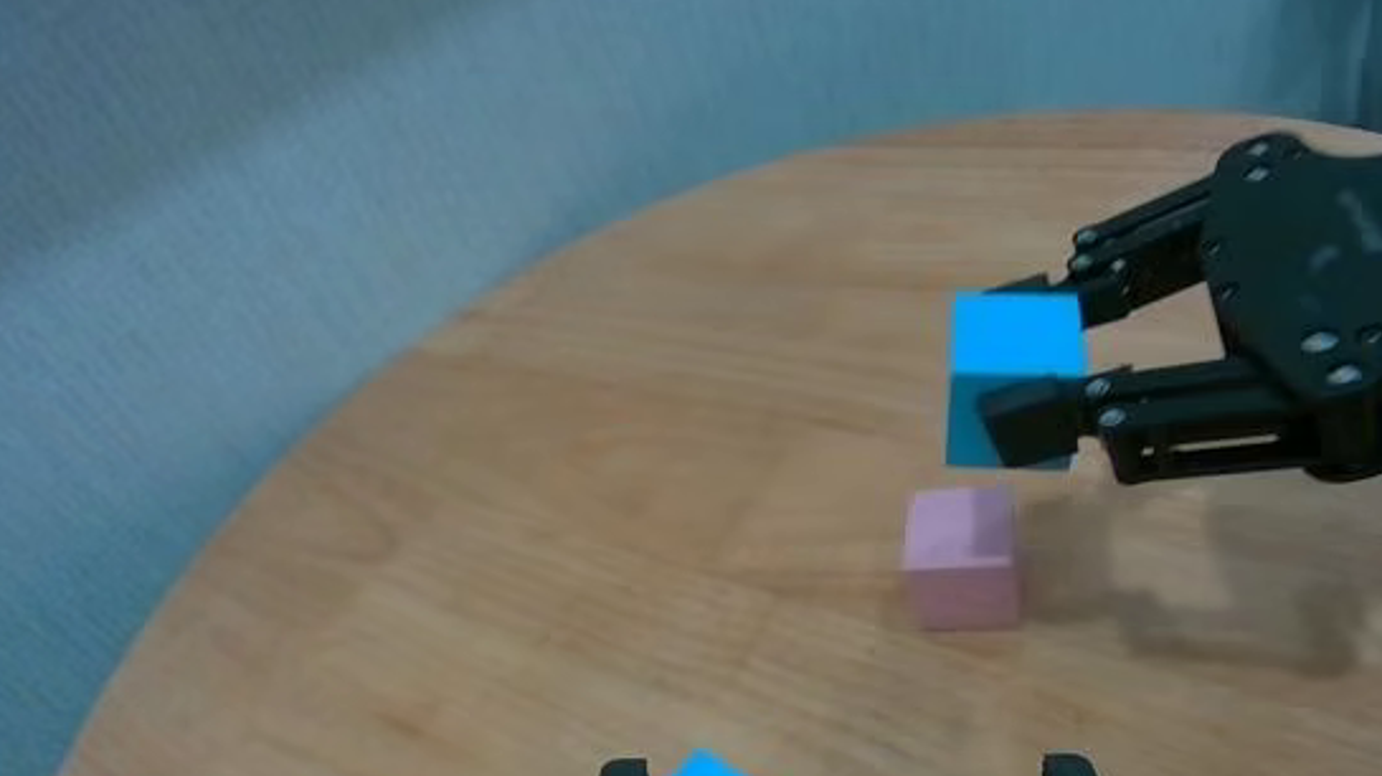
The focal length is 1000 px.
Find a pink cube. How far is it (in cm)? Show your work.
Position in the image: (959, 556)
Opposite edges: (961, 488), (961, 627)
Apparent span = 627 − 488 = 139 px
Actual span ≈ 4.1 cm
Distance = focal length × actual span / apparent span = 1000 × 4.1 / 139 = 29.5 cm
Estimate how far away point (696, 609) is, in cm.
33.2
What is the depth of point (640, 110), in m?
0.542
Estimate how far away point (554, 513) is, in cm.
38.4
